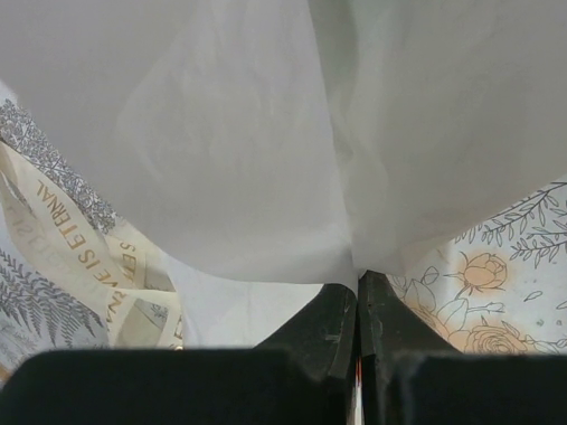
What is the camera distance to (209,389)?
33mm

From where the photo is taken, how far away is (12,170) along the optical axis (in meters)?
0.363

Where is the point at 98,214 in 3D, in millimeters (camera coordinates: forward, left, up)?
(328, 114, -1)

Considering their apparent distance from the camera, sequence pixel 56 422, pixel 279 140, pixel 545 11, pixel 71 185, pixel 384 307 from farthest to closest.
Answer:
pixel 71 185, pixel 279 140, pixel 545 11, pixel 384 307, pixel 56 422

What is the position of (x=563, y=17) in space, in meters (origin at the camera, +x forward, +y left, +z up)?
(0.143, -0.090, 0.064)

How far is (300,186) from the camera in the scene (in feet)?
0.676

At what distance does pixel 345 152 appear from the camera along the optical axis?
191 mm

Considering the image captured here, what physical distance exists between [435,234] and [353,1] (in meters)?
0.094

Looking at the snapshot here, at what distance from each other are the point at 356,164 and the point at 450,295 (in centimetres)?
7.5

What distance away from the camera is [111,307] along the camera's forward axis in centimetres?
36.2

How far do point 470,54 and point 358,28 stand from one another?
4.2 cm

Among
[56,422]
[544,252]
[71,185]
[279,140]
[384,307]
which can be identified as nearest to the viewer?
[56,422]

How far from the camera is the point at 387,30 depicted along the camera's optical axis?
0.173 m

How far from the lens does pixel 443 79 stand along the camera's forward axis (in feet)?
0.557

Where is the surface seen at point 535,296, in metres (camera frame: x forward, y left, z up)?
(0.185, -0.103, -0.035)

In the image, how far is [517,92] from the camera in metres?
0.160

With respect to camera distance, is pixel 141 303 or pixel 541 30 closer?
pixel 541 30

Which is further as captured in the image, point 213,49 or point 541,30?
point 213,49

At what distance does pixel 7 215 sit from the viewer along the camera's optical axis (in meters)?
0.389

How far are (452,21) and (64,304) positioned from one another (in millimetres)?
360

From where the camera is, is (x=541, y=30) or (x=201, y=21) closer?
(x=541, y=30)

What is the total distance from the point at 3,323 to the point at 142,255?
237 mm

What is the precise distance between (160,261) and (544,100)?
240mm
